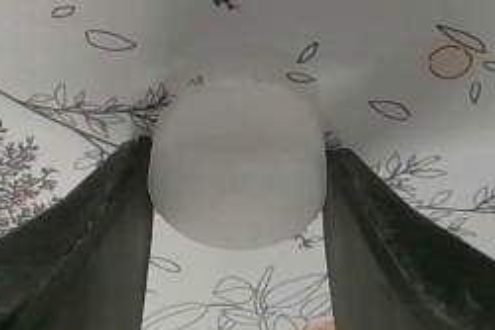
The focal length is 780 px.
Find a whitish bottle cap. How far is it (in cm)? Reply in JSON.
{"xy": [238, 163], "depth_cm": 13.4}
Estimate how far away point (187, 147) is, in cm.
13.5
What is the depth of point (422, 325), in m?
0.07
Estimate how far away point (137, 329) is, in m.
0.12
